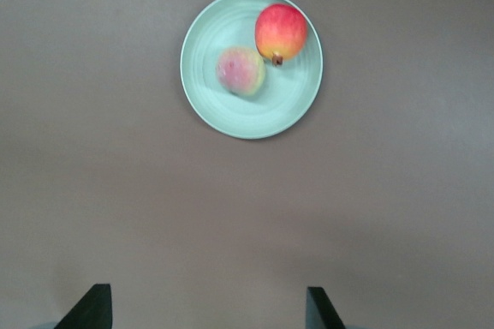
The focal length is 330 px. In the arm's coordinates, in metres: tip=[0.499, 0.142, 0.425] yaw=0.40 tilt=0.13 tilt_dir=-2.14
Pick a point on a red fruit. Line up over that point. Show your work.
Red fruit: pixel (280, 26)
Going straight down, the gripper lands at: (250, 161)
Gap right in the image ≈ 0.046 m
Gap up in the image ≈ 0.203 m
Image right, in the arm's axes = (cos(yaw), sin(yaw)) = (cos(0.40), sin(0.40)) = (0.921, 0.389)
Image up, in the arm's axes = (-sin(yaw), cos(yaw)) = (-0.389, 0.921)
Move = gap right * image right + gap up * image up = 0.046 * (0.921, 0.389) + 0.203 * (-0.389, 0.921) = (-0.037, 0.205) m
Target = tip + move = (0.499, 0.142) + (-0.037, 0.205) = (0.462, 0.347) m
Distance to move = sqrt((-0.037)^2 + 0.205^2) = 0.208 m
Already lined up (within 0.02 m)? 0.208 >= 0.02, so no
